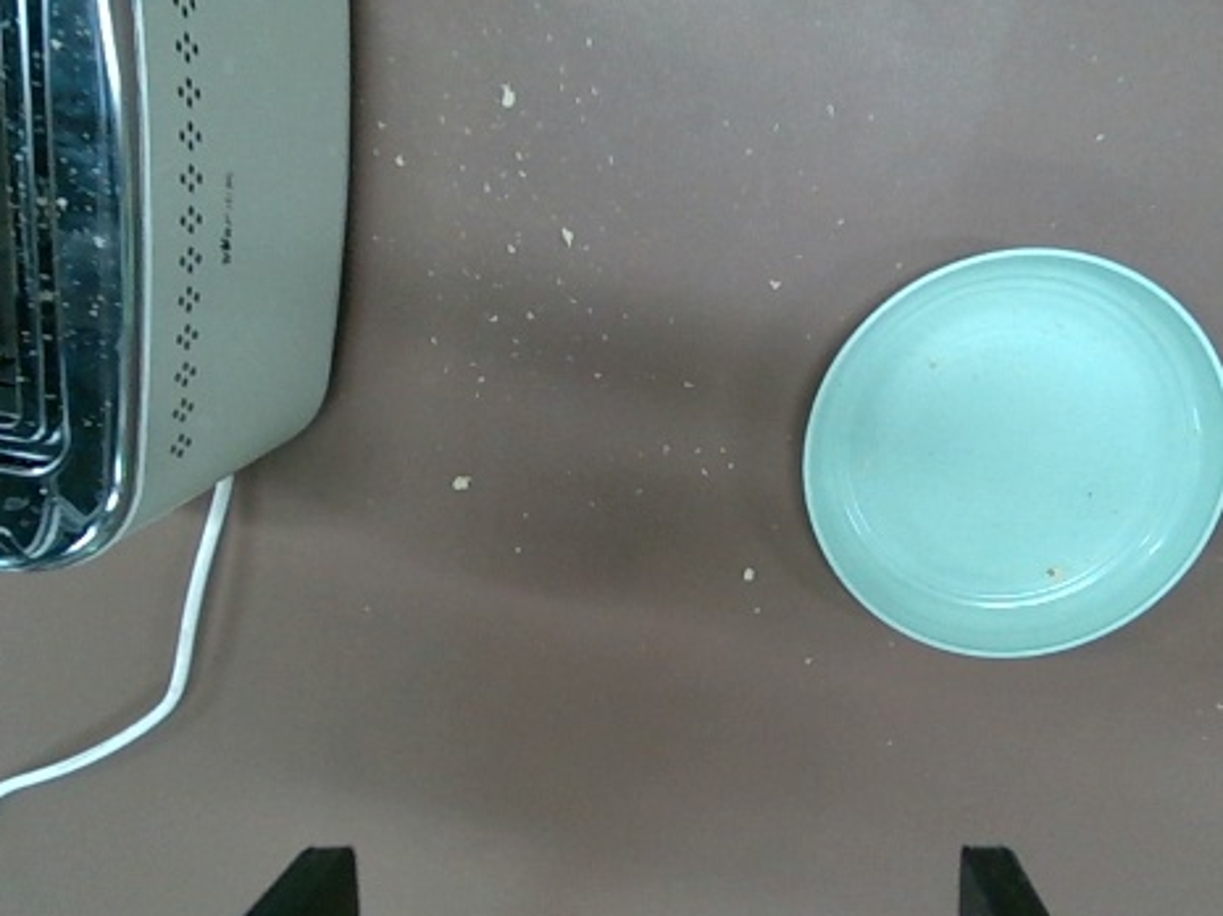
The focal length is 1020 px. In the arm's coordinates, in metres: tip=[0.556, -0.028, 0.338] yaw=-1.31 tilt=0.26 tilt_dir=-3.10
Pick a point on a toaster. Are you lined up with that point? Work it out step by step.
Toaster: pixel (114, 17)
Spot straight below the gripper: (745, 370)
Gap right in the image ~ -0.168 m
Gap up in the image ~ 0.144 m
Image right, in the arm's axes = (cos(yaw), sin(yaw)) = (cos(-1.31), sin(-1.31)) = (0.258, -0.966)
Image up, in the arm's axes = (-sin(yaw), cos(yaw)) = (0.966, 0.258)
Move = gap right * image right + gap up * image up = -0.168 * (0.258, -0.966) + 0.144 * (0.966, 0.258) = (0.096, 0.199) m
New position = tip + move = (0.556, -0.028) + (0.096, 0.199) = (0.652, 0.171) m
Distance to move = sqrt(0.096**2 + 0.199**2) = 0.221 m
Lined up (within 0.02 m)? 0.221 >= 0.02, so no
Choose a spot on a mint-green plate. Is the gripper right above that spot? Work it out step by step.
Mint-green plate: pixel (1024, 432)
Spot straight below the gripper: (745, 370)
Gap right in the image ~ 0.133 m
Gap up in the image ~ -0.029 m
Image right, in the arm's axes = (cos(yaw), sin(yaw)) = (cos(-1.31), sin(-1.31)) = (0.258, -0.966)
Image up, in the arm's axes = (-sin(yaw), cos(yaw)) = (0.966, 0.258)
Move = gap right * image right + gap up * image up = 0.133 * (0.258, -0.966) + (-0.029) * (0.966, 0.258) = (0.006, -0.136) m
New position = tip + move = (0.556, -0.028) + (0.006, -0.136) = (0.562, -0.164) m
Distance to move = sqrt(0.006**2 + (-0.136)**2) = 0.136 m
Lined up (within 0.02 m)? 0.136 >= 0.02, so no
